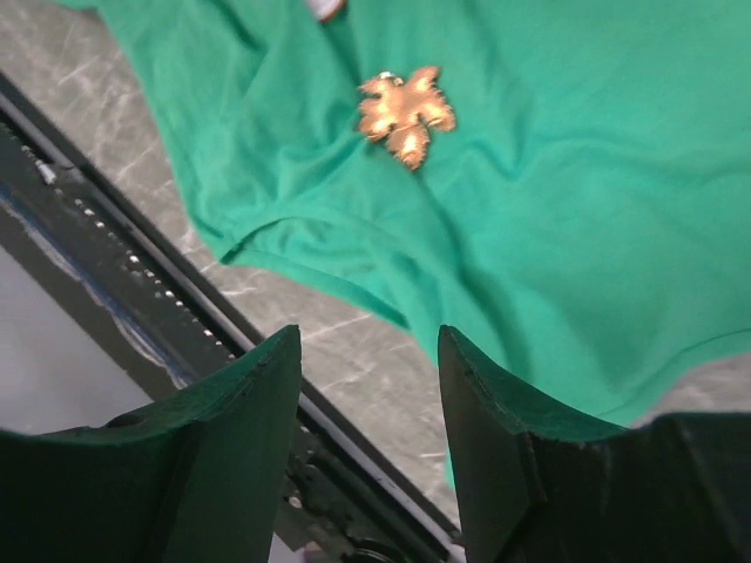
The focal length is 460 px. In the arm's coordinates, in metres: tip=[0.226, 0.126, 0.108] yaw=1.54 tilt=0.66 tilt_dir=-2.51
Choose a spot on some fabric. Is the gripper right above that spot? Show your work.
Fabric: pixel (572, 228)
Going straight down, the gripper lands at: (449, 262)
Gap right in the image ≈ 0.050 m
Gap up in the image ≈ 0.020 m
Image right, in the arm's axes = (cos(yaw), sin(yaw)) = (cos(1.54), sin(1.54)) = (0.031, 1.000)
Image up, in the arm's axes = (-sin(yaw), cos(yaw)) = (-1.000, 0.031)
Move = gap right × image right + gap up × image up = 0.050 × (0.031, 1.000) + 0.020 × (-1.000, 0.031) = (-0.018, 0.051) m
New position = tip + move = (0.226, 0.126) + (-0.018, 0.051) = (0.208, 0.177) m
Distance to move = √((-0.018)² + 0.051²) = 0.054 m
Lined up (within 0.02 m)? 0.054 ≥ 0.02, so no
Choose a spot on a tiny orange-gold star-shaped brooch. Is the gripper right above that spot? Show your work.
Tiny orange-gold star-shaped brooch: pixel (400, 110)
Going straight down, the gripper lands at: (449, 262)
Gap right in the image ≈ -0.030 m
Gap up in the image ≈ 0.066 m
Image right, in the arm's axes = (cos(yaw), sin(yaw)) = (cos(1.54), sin(1.54)) = (0.031, 1.000)
Image up, in the arm's axes = (-sin(yaw), cos(yaw)) = (-1.000, 0.031)
Move = gap right × image right + gap up × image up = -0.030 × (0.031, 1.000) + 0.066 × (-1.000, 0.031) = (-0.067, -0.028) m
New position = tip + move = (0.226, 0.126) + (-0.067, -0.028) = (0.159, 0.098) m
Distance to move = √((-0.067)² + (-0.028)²) = 0.073 m
Lined up (within 0.02 m)? 0.073 ≥ 0.02, so no
